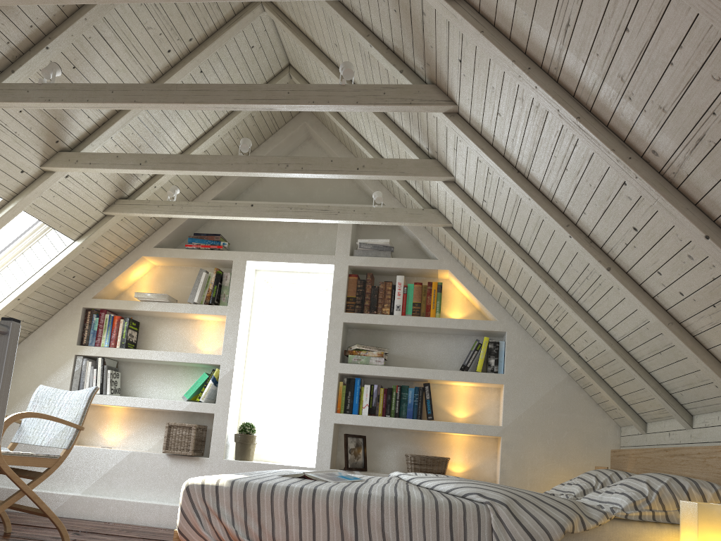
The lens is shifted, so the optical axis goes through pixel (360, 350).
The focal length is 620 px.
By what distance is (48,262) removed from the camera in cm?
381

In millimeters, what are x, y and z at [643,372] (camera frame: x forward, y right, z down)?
(2681, 1224, 95)

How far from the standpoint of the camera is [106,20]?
2783 mm

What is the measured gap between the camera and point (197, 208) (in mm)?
3692

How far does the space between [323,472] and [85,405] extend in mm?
1381

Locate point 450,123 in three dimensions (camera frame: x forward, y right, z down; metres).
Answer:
(2.36, 0.35, -0.87)

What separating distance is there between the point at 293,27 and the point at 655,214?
88.3 inches

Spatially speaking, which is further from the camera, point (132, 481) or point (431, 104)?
point (132, 481)

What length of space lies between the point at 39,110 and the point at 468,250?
2270mm

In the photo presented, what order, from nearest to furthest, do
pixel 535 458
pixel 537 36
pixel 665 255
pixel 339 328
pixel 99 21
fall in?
pixel 537 36, pixel 665 255, pixel 99 21, pixel 535 458, pixel 339 328

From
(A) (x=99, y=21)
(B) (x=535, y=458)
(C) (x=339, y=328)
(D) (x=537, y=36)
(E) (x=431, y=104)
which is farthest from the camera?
(C) (x=339, y=328)

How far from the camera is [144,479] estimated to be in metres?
4.01

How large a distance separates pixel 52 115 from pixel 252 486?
2159 mm

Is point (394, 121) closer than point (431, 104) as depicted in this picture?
No

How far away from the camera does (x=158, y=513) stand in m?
3.88

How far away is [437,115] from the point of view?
2.41 m

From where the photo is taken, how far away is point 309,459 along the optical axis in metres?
4.10

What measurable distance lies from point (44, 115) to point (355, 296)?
2.01m

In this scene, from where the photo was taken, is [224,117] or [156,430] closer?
[224,117]

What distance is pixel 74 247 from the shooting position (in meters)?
3.81

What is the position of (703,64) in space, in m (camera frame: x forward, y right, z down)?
(1.24, 0.69, -0.57)

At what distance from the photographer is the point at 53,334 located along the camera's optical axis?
426 centimetres

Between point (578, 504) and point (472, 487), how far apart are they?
0.36 meters
